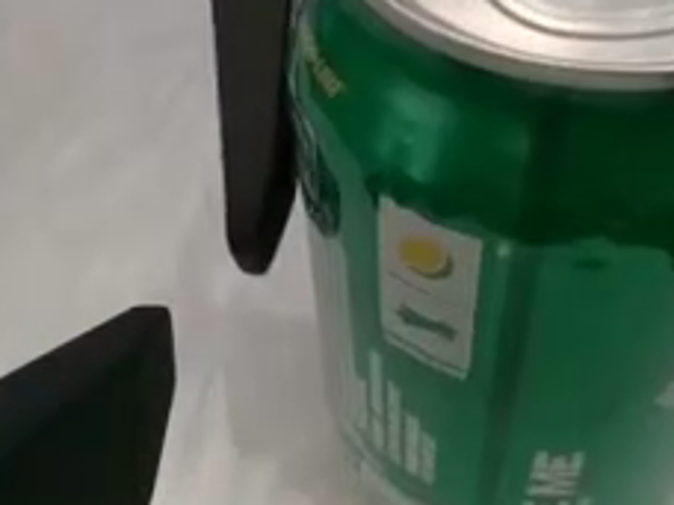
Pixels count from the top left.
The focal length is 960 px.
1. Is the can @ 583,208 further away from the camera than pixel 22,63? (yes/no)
no
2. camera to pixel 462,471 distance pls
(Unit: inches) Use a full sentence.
The distance from the camera to pixel 462,471 comes out to 5.2 inches.
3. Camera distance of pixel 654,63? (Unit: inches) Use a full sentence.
The z-distance from the camera to pixel 654,63 is 3.4 inches.
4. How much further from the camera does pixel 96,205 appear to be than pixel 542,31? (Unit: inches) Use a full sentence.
Depth-wise, pixel 96,205 exceeds pixel 542,31 by 6.0 inches.
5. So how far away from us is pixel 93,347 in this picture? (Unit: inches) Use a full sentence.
In this image, the depth of pixel 93,347 is roughly 3.7 inches.
